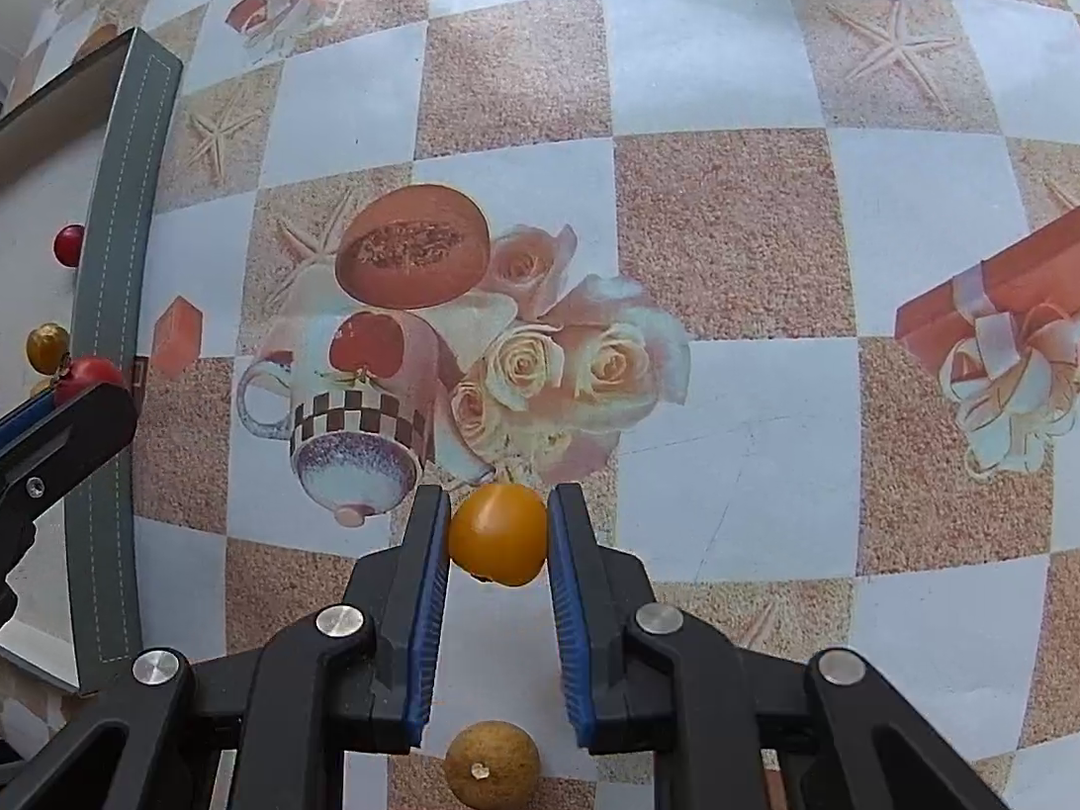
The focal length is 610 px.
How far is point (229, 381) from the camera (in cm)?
20.1
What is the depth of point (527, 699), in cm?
15.1
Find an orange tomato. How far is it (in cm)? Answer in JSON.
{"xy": [500, 522], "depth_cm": 11.4}
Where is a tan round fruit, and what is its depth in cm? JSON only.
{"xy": [490, 764], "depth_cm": 12.8}
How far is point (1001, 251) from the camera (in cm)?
13.0
